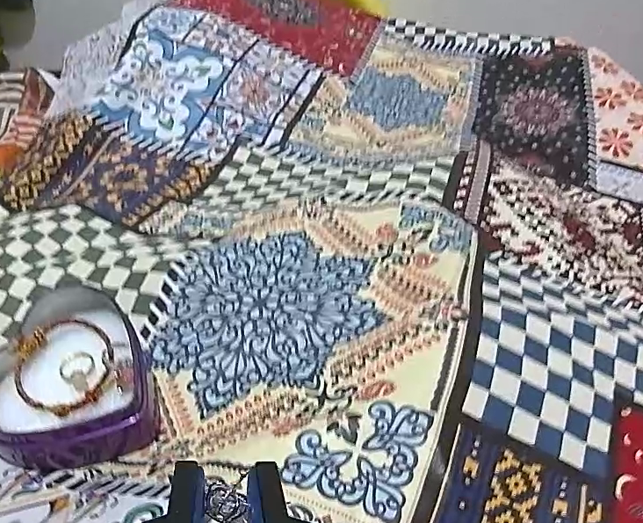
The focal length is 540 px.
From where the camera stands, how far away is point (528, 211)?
39.1cm

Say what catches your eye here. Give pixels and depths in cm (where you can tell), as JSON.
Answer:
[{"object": "beaded bracelet", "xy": [64, 374]}, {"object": "small silvery ornament", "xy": [227, 502], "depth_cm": 18.3}]

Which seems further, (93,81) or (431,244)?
(93,81)

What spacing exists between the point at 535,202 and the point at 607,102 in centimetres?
27.2

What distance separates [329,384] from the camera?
24.2 cm

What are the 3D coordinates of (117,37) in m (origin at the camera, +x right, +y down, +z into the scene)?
(-0.218, -0.264, 0.553)

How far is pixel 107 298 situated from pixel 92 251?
8.8 cm

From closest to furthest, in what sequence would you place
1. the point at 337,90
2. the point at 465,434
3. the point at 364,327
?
the point at 465,434 < the point at 364,327 < the point at 337,90

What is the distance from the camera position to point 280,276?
12.25 inches

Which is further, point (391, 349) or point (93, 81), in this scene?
point (93, 81)

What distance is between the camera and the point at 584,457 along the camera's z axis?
22.0 cm

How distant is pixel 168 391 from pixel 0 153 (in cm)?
75.6

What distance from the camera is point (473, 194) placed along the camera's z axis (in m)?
0.392

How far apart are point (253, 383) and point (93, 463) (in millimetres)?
89

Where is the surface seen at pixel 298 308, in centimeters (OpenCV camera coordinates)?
(-1.2, 2.5, 29.0)

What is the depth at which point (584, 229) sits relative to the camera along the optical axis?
406mm

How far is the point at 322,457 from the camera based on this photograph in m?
0.203

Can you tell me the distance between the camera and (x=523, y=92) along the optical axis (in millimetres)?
609
